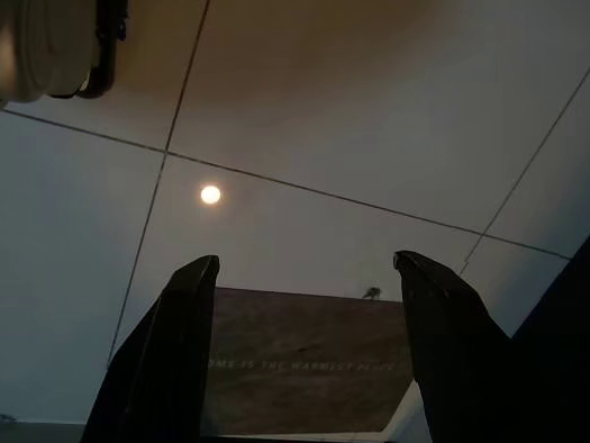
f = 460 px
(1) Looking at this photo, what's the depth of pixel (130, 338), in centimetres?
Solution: About 8.1 centimetres.
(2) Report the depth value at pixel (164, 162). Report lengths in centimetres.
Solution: About 60.5 centimetres.
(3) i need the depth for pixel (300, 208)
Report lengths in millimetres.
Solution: About 700 millimetres.
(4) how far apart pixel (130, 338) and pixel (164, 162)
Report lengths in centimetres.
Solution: About 55.3 centimetres.
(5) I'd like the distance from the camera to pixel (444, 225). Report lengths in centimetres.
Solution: About 79.4 centimetres.
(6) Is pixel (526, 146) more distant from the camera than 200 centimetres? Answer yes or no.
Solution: No.
